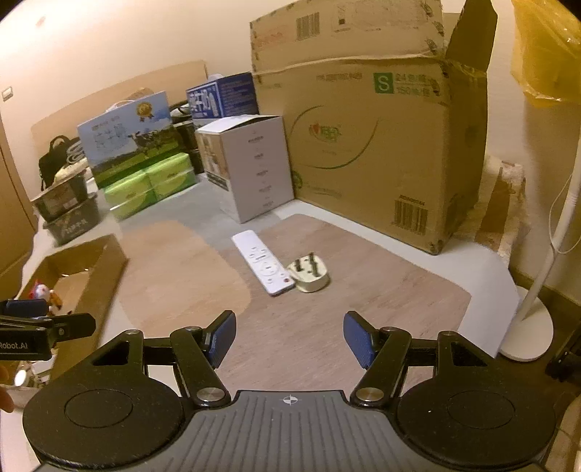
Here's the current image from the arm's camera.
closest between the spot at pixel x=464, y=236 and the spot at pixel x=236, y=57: spot at pixel x=464, y=236
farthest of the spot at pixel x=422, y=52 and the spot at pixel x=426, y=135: spot at pixel x=426, y=135
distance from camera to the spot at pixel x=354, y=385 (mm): 238
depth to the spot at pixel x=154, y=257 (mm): 471
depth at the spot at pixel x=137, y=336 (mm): 80
